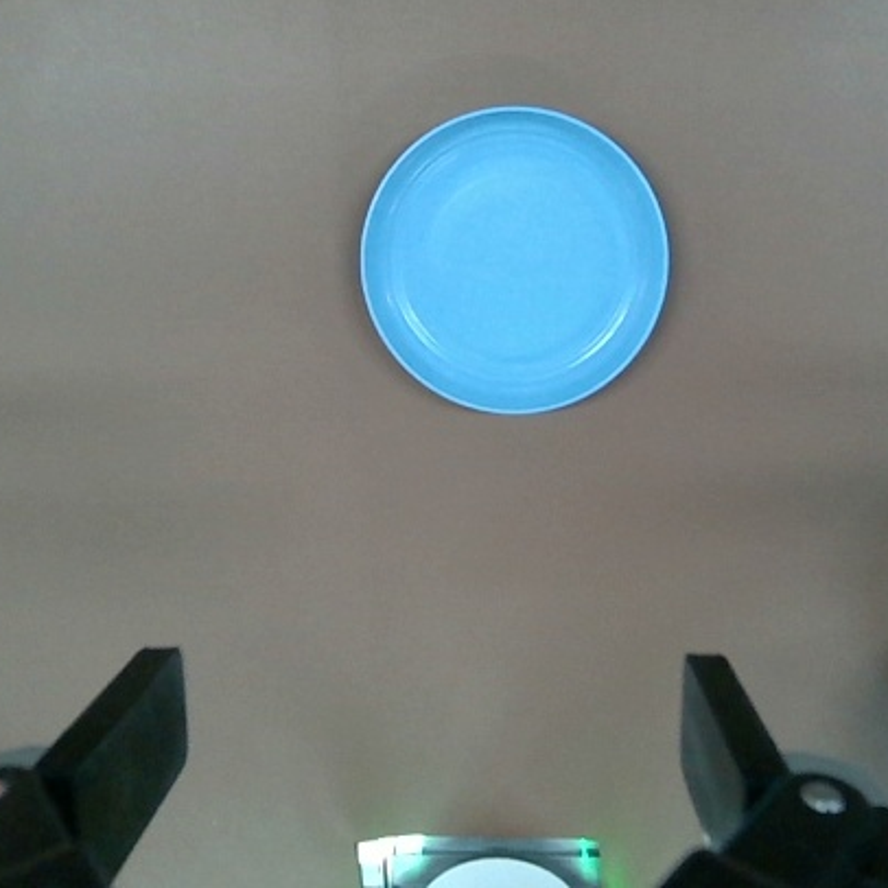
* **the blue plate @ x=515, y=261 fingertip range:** 42.2 cm.
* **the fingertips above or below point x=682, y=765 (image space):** Above.
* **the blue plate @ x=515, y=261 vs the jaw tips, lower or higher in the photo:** Higher.
